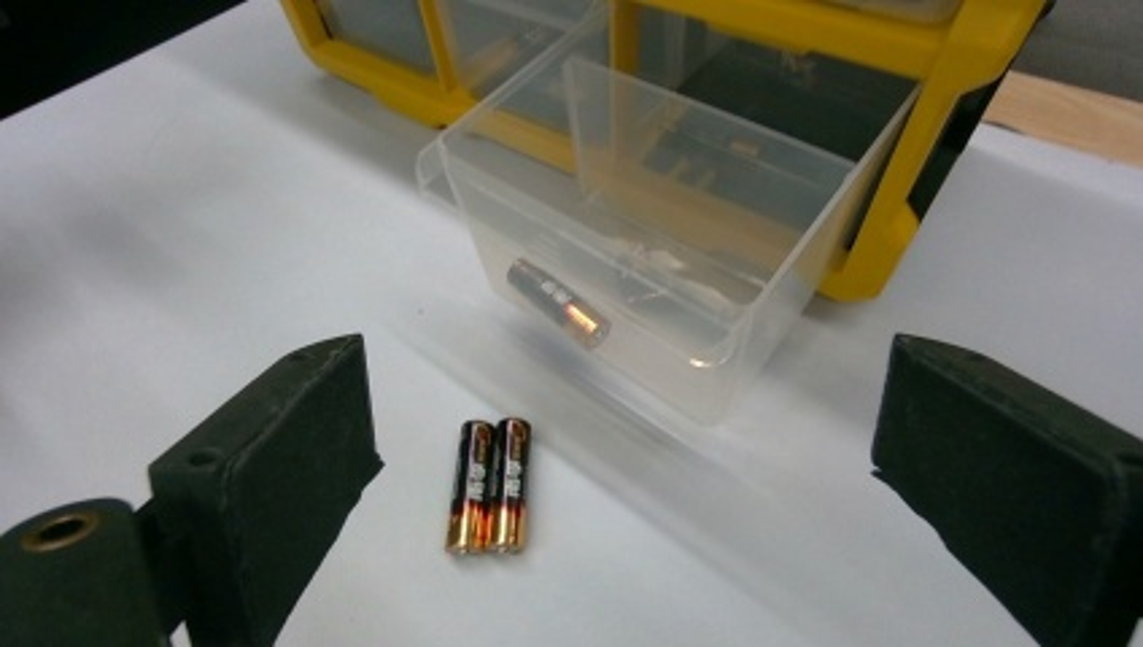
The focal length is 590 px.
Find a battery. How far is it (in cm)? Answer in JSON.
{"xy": [465, 540], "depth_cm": 20.6}
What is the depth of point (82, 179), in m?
0.369
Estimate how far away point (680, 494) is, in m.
0.219
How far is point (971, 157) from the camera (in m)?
0.312
